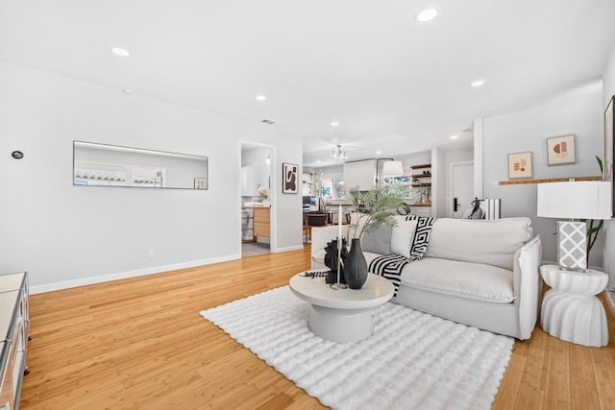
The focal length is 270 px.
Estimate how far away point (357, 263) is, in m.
1.929
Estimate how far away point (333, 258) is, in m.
2.074
